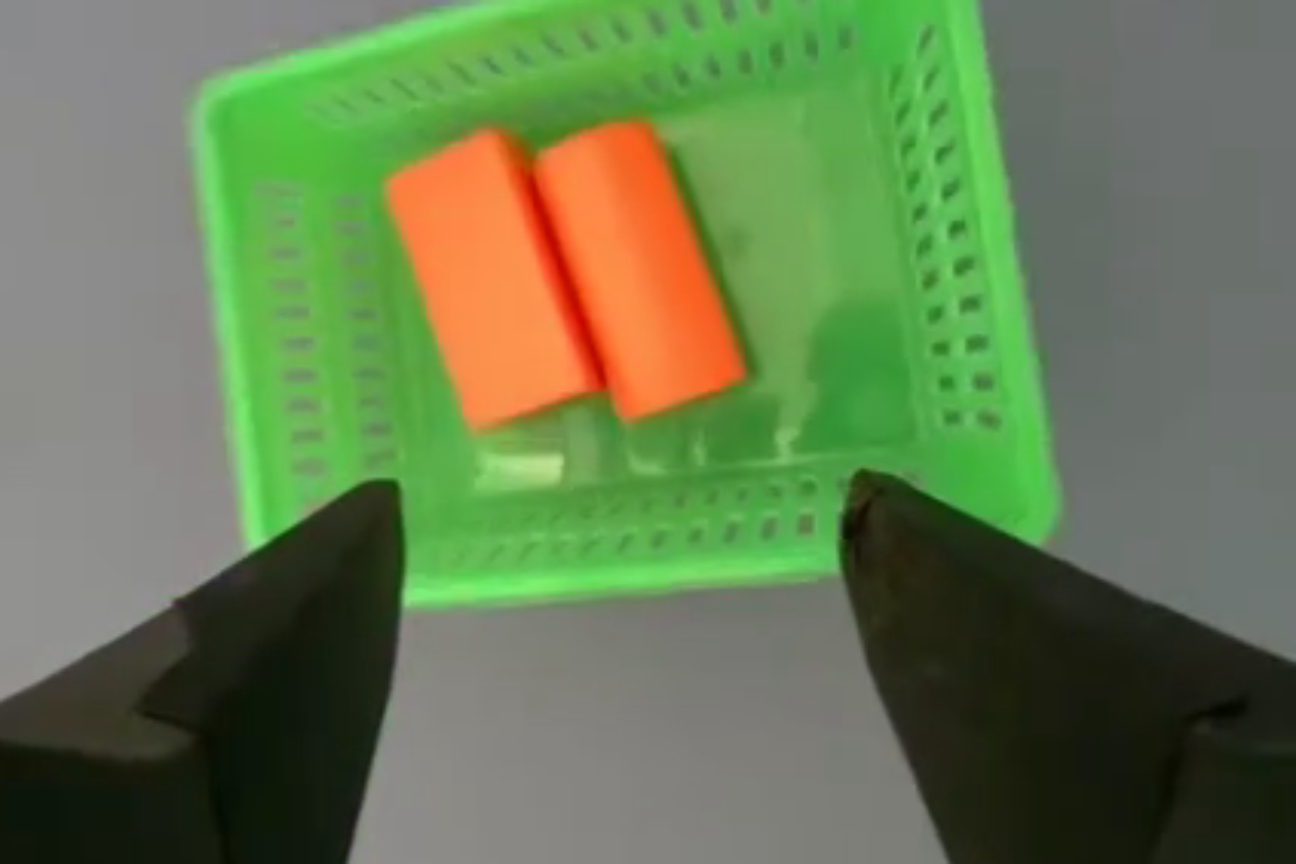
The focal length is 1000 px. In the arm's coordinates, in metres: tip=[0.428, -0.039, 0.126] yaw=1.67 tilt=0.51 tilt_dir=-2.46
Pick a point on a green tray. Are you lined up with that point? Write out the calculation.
Green tray: pixel (779, 35)
Spot straight below the gripper: (730, 488)
Offset right in the image ≈ 0.013 m
Offset up in the image ≈ 0.091 m
Image right, in the arm's axes = (cos(yaw), sin(yaw)) = (cos(1.67), sin(1.67)) = (-0.099, 0.995)
Image up, in the arm's axes = (-sin(yaw), cos(yaw)) = (-0.995, -0.099)
Move = offset right · image right + offset up · image up = 0.013 · (-0.099, 0.995) + 0.091 · (-0.995, -0.099) = (-0.092, 0.004) m
New position = tip + move = (0.428, -0.039) + (-0.092, 0.004) = (0.336, -0.035) m
Distance to move = √((-0.092)² + 0.004²) = 0.092 m
Lined up (within 0.02 m)? 0.092 ≥ 0.02, so no
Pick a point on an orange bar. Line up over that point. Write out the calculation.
Orange bar: pixel (641, 280)
Spot straight below the gripper: (730, 488)
Offset right in the image ≈ -0.016 m
Offset up in the image ≈ 0.044 m
Image right, in the arm's axes = (cos(yaw), sin(yaw)) = (cos(1.67), sin(1.67)) = (-0.099, 0.995)
Image up, in the arm's axes = (-sin(yaw), cos(yaw)) = (-0.995, -0.099)
Move = offset right · image right + offset up · image up = -0.016 · (-0.099, 0.995) + 0.044 · (-0.995, -0.099) = (-0.042, -0.020) m
New position = tip + move = (0.428, -0.039) + (-0.042, -0.020) = (0.386, -0.059) m
Distance to move = √((-0.042)² + (-0.020)²) = 0.047 m
Lined up before the move (within 0.02 m)? 0.047 ≥ 0.02, so no
